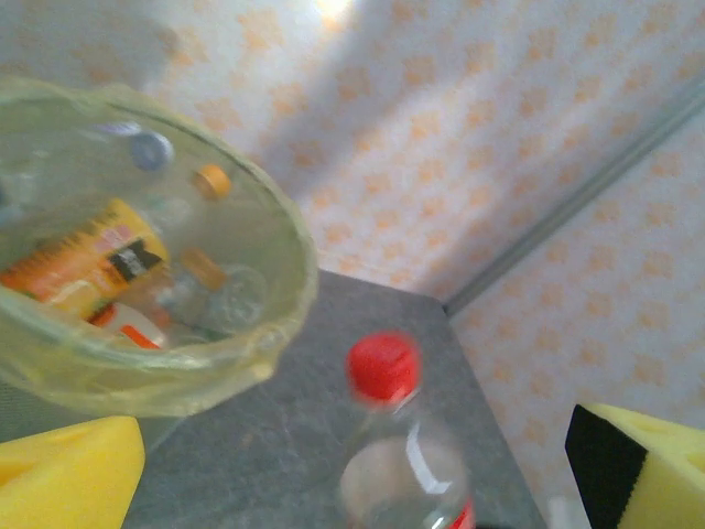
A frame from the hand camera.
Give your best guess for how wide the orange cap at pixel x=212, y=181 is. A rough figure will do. ~25 millimeters
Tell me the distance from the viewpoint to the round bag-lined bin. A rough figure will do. ~312 millimeters
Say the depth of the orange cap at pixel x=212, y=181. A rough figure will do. ~358 millimeters
